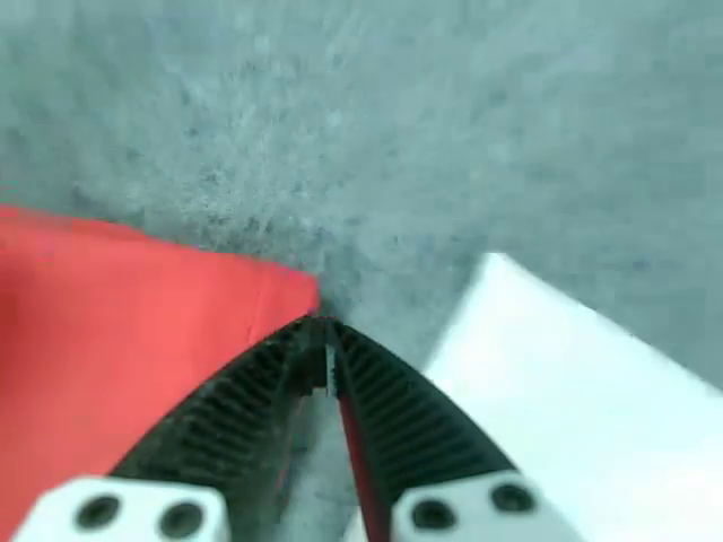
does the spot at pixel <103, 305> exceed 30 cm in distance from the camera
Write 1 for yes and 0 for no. 0
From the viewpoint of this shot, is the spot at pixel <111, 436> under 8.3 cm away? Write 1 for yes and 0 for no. 0
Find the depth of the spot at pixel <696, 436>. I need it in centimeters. 20.5 cm.
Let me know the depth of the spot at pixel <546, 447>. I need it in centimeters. 19.7 cm.
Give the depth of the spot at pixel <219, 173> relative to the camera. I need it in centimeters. 17.8 cm.
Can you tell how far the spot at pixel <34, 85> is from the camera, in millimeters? 166 mm.
